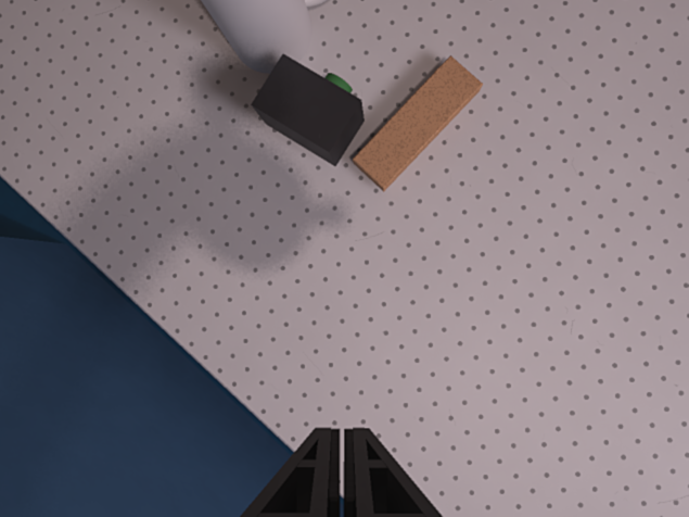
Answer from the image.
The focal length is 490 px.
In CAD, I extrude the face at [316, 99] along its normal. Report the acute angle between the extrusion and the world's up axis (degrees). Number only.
0
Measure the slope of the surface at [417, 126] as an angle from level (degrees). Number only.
0
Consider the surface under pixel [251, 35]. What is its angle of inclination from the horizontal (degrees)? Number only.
90
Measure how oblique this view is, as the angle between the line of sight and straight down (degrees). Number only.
5
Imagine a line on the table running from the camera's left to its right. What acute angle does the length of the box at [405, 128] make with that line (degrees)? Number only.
46
